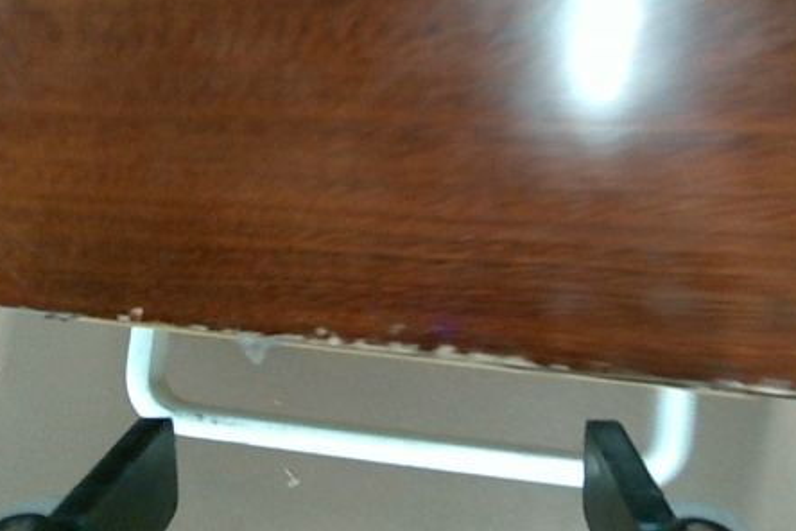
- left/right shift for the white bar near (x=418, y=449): Right: 1 cm
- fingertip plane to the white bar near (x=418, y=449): 4 cm
